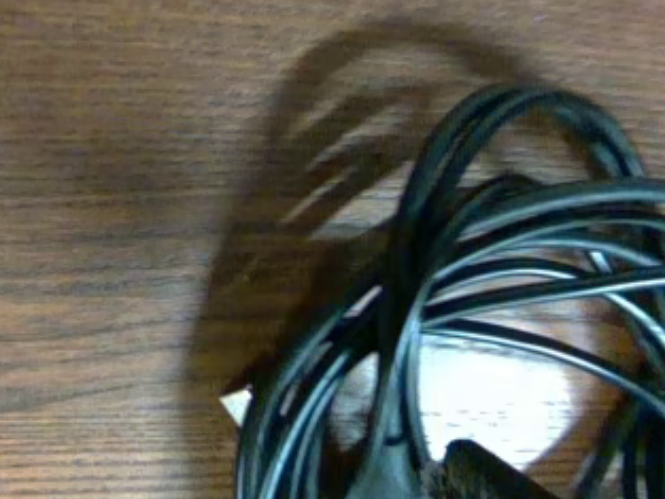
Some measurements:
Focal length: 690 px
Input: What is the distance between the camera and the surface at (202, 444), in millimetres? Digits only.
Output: 131
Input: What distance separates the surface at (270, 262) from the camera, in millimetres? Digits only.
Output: 127
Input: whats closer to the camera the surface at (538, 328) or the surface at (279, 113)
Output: surface at (279, 113)
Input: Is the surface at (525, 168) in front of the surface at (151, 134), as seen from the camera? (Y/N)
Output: N.
